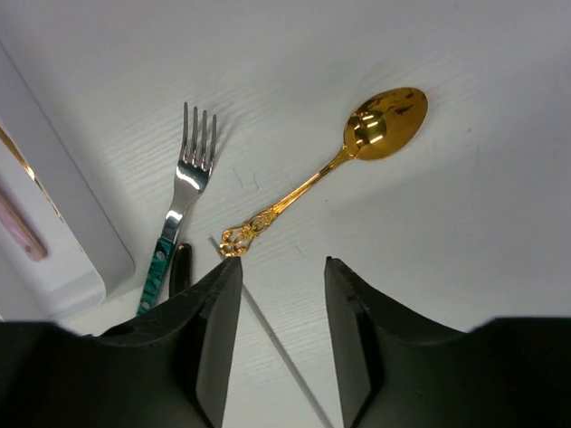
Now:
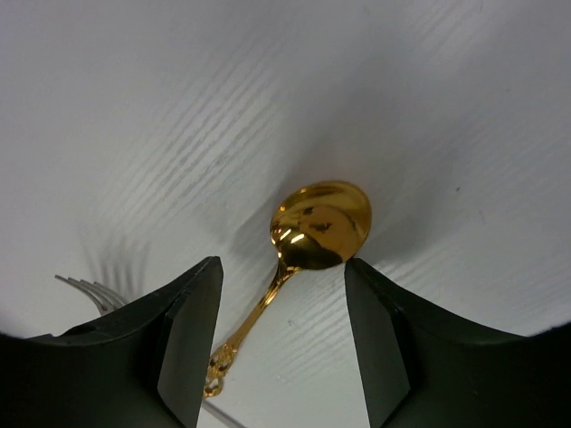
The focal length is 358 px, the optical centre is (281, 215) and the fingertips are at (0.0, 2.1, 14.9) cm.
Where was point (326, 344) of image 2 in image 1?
[346, 225]
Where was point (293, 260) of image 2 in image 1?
[354, 146]
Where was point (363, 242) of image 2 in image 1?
[406, 143]
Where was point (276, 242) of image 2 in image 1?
[347, 130]
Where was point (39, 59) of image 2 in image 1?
out of view
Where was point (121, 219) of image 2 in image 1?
[236, 88]
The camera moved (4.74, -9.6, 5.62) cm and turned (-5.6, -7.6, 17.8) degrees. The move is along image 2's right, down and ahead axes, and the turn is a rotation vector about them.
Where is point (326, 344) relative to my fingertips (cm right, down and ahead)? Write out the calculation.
In image 1: (346, 225)
Lens distortion: small
Corrected for the turn = (346, 225) rotated by (5.6, 7.6, -17.8) degrees = (391, 162)
Disparity in y = 162 - 344 = -182 px
Pixels from centre = 162 - 215 = -53 px
Depth = (focal length · move down - pixels from centre · move ahead) / disparity = (358 · (-9.6) - (-53) · 5.62) / (-182) = (-3436.8 - (-297.86)) / (-182) = -3138.94 / (-182) = 17.2 cm
Right of the camera = (x - centre x) · depth / focal length = (326 - 281) · 17.2 / 358 = 2.2 cm
Down from the camera = (y - centre y) · depth / focal length = (344 - 215) · 17.2 / 358 = 6.2 cm
Offset = (right, down, depth) - fingertips = (2.2, 6.2, 17.2) - (0.0, 2.1, 14.9) = (2.2, 4.1, 2.3) cm
Between the fingers? no
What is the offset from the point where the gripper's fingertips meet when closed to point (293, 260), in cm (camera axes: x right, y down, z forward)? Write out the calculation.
In image 1: (354, 146)
Lens distortion: small
Corrected for the turn = (354, 146) rotated by (5.6, 7.6, -17.8) degrees = (375, 78)
Disparity in y = 78 - 260 = -182 px
Pixels from centre = 78 - 215 = -137 px
Depth = (focal length · move down - pixels from centre · move ahead) / disparity = (358 · (-9.6) - (-137) · 5.62) / (-182) = (-3436.8 - (-769.94)) / (-182) = -2666.86 / (-182) = 14.7 cm
Right of the camera = (x - centre x) · depth / focal length = (293 - 281) · 14.7 / 358 = 0.5 cm
Down from the camera = (y - centre y) · depth / focal length = (260 - 215) · 14.7 / 358 = 1.8 cm
Offset = (right, down, depth) - fingertips = (0.5, 1.8, 14.7) - (0.0, 2.1, 14.9) = (0.5, -0.3, -0.2) cm
Between the fingers? yes
